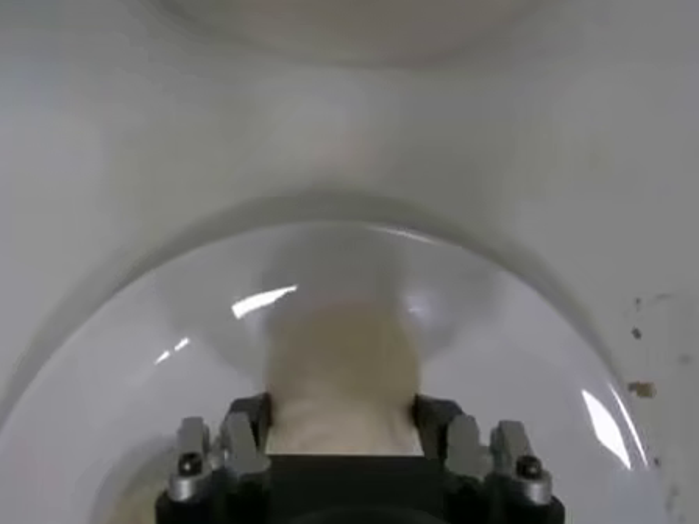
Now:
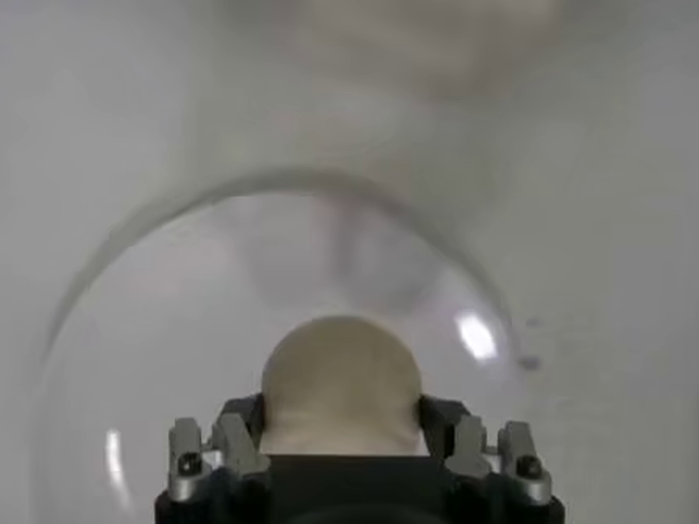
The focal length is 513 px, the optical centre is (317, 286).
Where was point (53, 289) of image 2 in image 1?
[8, 402]
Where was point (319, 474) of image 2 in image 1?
on the gripper
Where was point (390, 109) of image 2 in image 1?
[406, 29]
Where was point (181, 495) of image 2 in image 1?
on the gripper
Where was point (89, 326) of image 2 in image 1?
[67, 444]
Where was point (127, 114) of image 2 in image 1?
[49, 135]
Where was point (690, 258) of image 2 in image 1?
out of view
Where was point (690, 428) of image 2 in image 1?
out of view
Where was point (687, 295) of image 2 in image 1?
out of view
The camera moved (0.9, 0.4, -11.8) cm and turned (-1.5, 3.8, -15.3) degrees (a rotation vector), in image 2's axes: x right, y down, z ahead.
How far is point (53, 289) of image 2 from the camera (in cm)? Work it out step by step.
Same point in image 1: (8, 402)
Lens distortion: small
Corrected for the turn = (8, 402) rotated by (1.5, -3.8, 15.3) degrees = (-58, 299)
Parallax in x = -58 − 53 = -111 px
Pixels from centre = -58 − 317 = -375 px
Depth = (focal length × move right − pixels from centre × move ahead) / parallax = (513 × 0.9 − (-375) × (-11.8)) / (-111) = (461.7 − 4425) / (-111) = -3963.3 / (-111) = 35.7 cm
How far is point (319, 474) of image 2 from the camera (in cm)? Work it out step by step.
Same point in image 1: it moves with the camera, so can't triangulate
Estimated depth ≈ 15.6 cm
